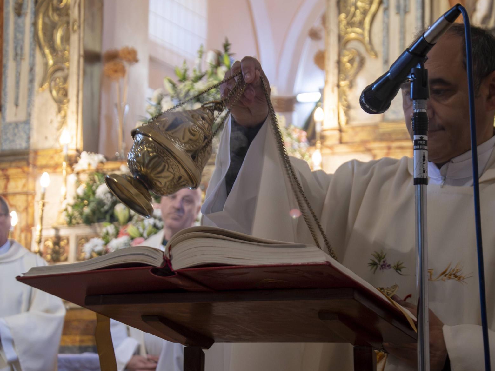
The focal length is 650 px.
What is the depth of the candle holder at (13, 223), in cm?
621.1
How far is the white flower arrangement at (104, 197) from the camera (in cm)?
627.7
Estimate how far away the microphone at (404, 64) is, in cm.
156.0
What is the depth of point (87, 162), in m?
6.79
